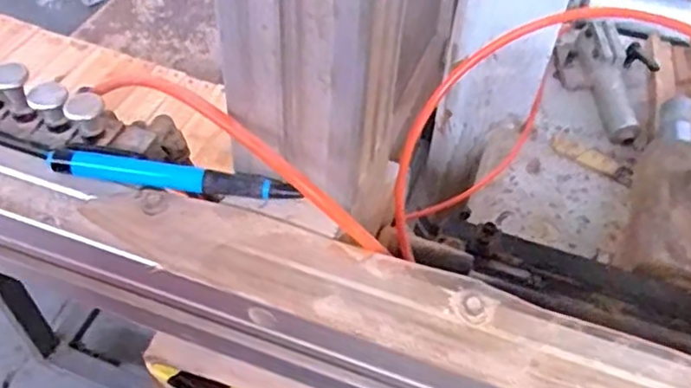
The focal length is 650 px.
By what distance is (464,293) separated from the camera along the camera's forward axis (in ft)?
0.946

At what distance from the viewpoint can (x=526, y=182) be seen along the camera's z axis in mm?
817

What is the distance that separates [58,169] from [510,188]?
1.956 ft

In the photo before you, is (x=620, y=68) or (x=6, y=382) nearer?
(x=620, y=68)

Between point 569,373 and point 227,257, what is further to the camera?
point 227,257

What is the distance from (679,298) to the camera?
0.536 meters

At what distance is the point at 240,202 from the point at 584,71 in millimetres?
738

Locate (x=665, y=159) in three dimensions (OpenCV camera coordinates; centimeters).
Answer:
(32.2, -3.4, 66.0)

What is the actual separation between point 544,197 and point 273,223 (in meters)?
0.564

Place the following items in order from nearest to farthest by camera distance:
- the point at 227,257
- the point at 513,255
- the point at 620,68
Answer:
the point at 227,257
the point at 513,255
the point at 620,68

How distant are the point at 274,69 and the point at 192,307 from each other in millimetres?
128

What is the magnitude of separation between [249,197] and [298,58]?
0.082m

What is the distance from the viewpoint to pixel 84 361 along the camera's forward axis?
1.390 meters

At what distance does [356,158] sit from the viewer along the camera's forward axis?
0.310 metres

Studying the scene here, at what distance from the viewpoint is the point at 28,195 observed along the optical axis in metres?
0.324

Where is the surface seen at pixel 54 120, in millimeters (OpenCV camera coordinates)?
(-147, -37, 330)

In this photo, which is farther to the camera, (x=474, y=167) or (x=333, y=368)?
(x=474, y=167)

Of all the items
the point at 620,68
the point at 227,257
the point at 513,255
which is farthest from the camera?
the point at 620,68

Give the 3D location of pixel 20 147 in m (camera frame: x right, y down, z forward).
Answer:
(-0.165, -0.023, 0.332)

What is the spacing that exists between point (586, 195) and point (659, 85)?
22.1 cm

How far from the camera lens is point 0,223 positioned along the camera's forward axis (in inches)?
12.97

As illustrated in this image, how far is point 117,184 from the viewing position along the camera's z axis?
317 mm

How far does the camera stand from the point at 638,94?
37.29 inches
